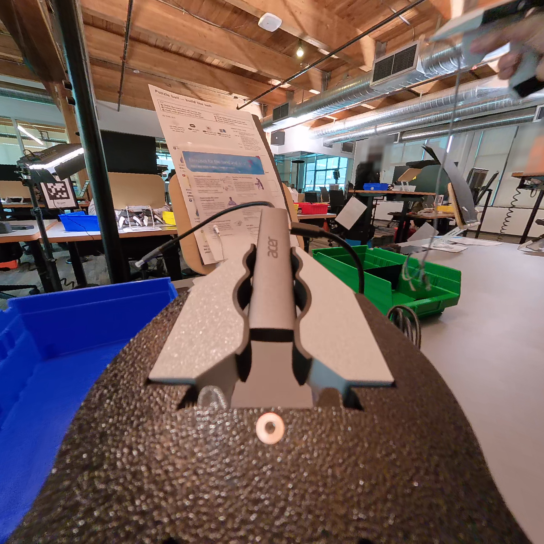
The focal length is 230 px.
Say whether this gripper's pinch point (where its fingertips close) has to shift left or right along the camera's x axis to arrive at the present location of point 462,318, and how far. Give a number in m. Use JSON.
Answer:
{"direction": "right", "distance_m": 0.428}

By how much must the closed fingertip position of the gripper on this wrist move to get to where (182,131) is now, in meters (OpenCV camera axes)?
(-0.210, -0.314, 0.380)

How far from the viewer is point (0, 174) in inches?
104.77

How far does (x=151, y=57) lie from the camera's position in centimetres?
419.0

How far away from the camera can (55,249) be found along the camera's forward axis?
3.17 metres

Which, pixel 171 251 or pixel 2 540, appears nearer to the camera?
pixel 2 540

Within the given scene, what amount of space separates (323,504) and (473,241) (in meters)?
1.93

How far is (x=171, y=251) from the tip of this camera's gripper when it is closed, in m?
1.84

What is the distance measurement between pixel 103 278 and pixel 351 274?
293.1 cm

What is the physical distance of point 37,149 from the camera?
4.82 metres

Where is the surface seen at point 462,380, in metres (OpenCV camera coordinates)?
(0.278, 0.159, 0.334)

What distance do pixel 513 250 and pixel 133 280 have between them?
2709 mm

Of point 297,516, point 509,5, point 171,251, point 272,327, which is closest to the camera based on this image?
point 297,516

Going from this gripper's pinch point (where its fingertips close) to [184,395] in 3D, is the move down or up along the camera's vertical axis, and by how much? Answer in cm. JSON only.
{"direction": "down", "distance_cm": 4.7}

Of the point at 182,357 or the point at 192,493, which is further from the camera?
the point at 182,357

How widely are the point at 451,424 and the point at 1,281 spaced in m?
3.56

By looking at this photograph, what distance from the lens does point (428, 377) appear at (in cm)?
6.4

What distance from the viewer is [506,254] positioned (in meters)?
1.15

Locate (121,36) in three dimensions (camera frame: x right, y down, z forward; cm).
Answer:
(-255.9, -400.1, 388.5)

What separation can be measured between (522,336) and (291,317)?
1.989 feet

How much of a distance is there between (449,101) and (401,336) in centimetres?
673.1

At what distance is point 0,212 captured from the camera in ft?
6.07

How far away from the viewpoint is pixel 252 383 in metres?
0.32

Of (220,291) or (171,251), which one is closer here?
(220,291)

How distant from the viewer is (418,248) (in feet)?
3.97

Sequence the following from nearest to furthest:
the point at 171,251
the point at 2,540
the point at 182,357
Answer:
the point at 182,357
the point at 2,540
the point at 171,251

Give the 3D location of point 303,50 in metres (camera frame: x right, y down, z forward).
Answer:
(0.529, -3.678, 3.791)
